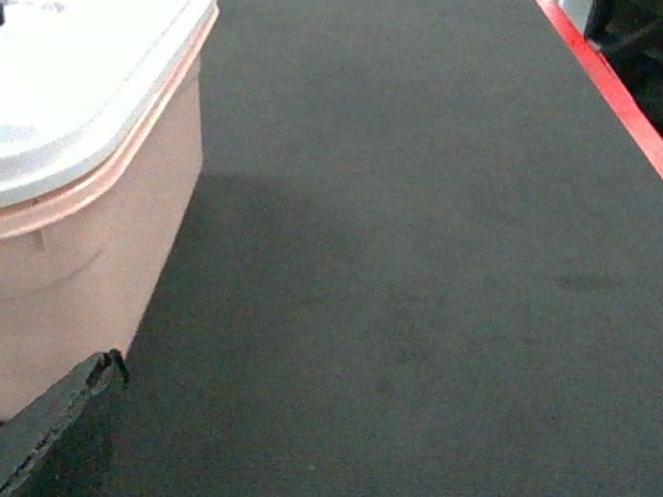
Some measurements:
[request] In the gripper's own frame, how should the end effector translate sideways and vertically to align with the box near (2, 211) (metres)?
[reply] The gripper should go 0.139m to the left and 0.064m down.
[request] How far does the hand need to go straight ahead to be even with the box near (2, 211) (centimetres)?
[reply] Approx. 15.4cm.
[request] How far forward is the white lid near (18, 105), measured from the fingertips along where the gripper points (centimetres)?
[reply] Looks like 22.0cm.
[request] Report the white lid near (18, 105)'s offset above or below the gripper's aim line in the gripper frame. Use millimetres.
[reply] It's 48mm down in the gripper's frame.
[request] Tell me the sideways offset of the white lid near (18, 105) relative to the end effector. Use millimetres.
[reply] Probably 157mm to the left.
